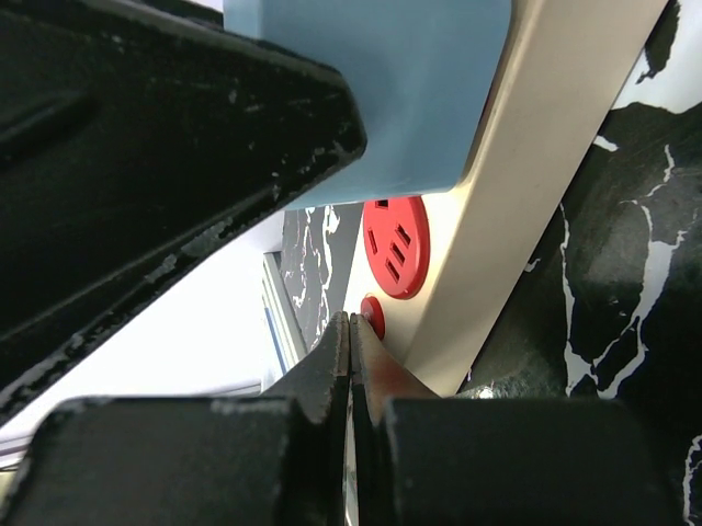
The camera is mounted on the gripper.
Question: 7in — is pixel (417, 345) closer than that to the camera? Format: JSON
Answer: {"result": true}

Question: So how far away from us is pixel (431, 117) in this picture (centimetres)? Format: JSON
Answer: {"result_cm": 8}

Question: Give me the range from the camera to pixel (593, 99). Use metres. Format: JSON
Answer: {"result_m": 0.09}

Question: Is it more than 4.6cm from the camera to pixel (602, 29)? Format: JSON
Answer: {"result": true}

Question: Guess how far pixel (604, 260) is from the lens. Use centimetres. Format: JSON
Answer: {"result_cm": 9}

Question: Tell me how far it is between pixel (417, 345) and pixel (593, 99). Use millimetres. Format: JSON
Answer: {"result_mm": 75}

